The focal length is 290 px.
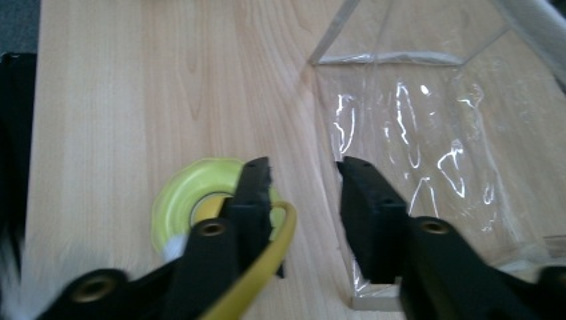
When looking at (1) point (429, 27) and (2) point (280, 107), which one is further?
(1) point (429, 27)

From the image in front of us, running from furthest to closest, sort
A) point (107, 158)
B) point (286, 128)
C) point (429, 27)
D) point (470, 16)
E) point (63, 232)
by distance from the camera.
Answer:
1. point (470, 16)
2. point (429, 27)
3. point (286, 128)
4. point (107, 158)
5. point (63, 232)

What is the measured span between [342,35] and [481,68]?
188mm

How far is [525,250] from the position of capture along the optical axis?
0.963 ft

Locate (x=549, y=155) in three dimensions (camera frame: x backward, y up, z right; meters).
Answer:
(-0.345, 0.007, 0.321)

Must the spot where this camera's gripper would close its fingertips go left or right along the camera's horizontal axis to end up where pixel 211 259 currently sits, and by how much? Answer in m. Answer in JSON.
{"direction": "left", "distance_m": 0.023}

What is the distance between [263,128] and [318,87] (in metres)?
0.076

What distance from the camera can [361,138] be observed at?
29.3 centimetres

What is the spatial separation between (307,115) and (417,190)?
0.133 m

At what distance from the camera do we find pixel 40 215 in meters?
0.212

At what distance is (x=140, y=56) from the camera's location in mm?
267

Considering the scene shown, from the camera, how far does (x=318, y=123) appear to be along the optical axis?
28.7 centimetres

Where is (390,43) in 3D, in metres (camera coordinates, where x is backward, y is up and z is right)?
(-0.342, 0.140, 0.129)

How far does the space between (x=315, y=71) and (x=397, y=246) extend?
0.845 feet

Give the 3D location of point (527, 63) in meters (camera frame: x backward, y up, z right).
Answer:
(-0.388, 0.132, 0.332)

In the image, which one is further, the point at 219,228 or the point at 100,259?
the point at 100,259

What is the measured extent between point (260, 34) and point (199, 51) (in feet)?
0.223

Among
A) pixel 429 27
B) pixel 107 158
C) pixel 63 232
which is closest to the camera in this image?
pixel 63 232

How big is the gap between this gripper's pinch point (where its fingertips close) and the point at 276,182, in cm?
14.8

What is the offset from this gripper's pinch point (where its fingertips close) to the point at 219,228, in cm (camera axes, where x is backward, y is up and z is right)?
(4.2, -0.8, -2.4)

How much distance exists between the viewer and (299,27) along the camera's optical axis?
318mm

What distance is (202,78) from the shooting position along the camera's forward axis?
10.77 inches

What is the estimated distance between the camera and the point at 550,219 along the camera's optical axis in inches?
12.46

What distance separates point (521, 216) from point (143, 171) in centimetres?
38.1

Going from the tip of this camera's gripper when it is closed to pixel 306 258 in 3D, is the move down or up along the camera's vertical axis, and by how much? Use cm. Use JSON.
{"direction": "down", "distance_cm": 7.4}

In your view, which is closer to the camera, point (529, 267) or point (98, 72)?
point (98, 72)

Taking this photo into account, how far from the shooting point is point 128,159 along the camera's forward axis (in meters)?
0.237
